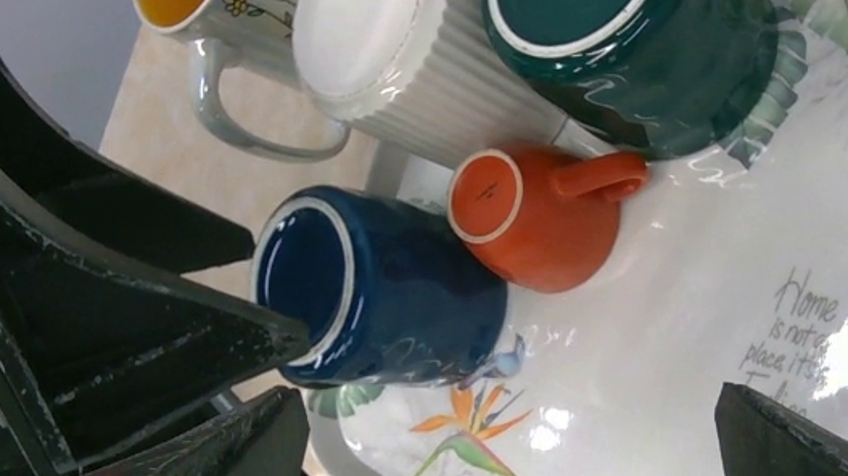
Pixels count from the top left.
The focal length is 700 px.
Question: With left and right reversed by mistake, which of the white ribbed mug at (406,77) or the orange cup would be picked as 'the one on the left'?
Answer: the orange cup

Question: To place a cup beside the white ribbed mug on the side away from the orange cup, should it go right or left of the white ribbed mug in the image?
Answer: left

Question: Sweeping a ruler's edge top-to-bottom across the picture, which object does it meet first, the white ribbed mug or the orange cup?
Answer: the white ribbed mug

